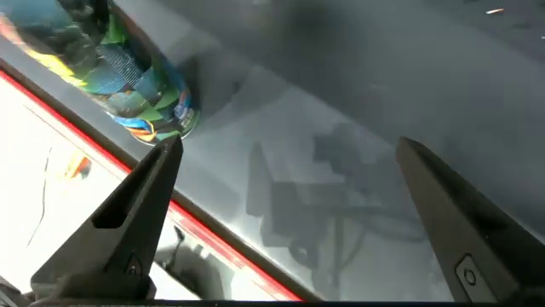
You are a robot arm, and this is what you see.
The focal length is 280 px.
If you stretched a string from the point at [393, 206] straight to the point at [464, 205], how long would it be? No need to be exact.
7 inches
Work out how far the point at [289, 241] is from the camera's viewpoint. No need to be exact.
9 inches
What is the true 3D distance from the point at [289, 241] to the point at [271, 271]? No need to be exact.
1 inch
Work out how far the point at [464, 205] is from the camera's viewpoint. No need to be exact.
3 inches
